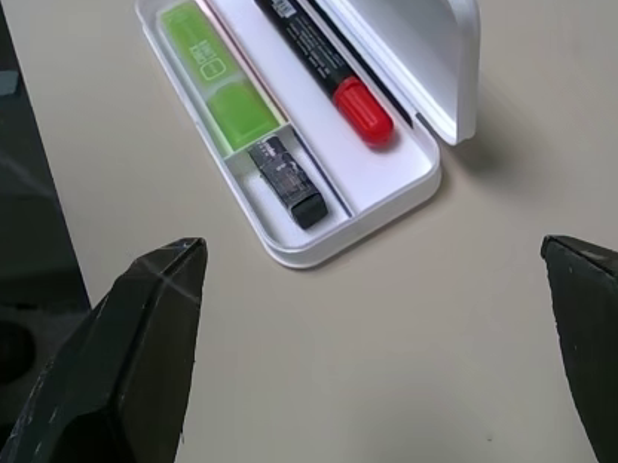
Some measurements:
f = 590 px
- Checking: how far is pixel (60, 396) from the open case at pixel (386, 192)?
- around 196 millimetres
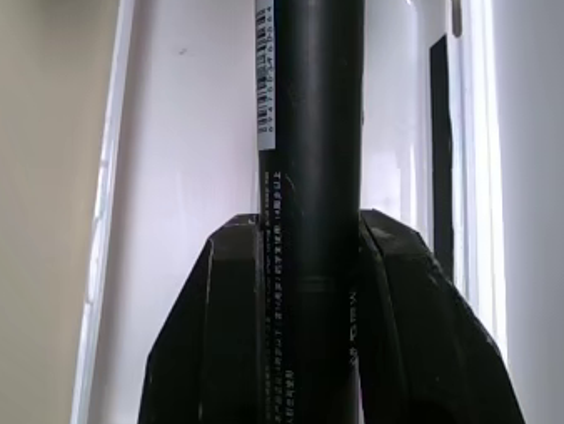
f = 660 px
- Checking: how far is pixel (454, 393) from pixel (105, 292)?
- around 96 millimetres
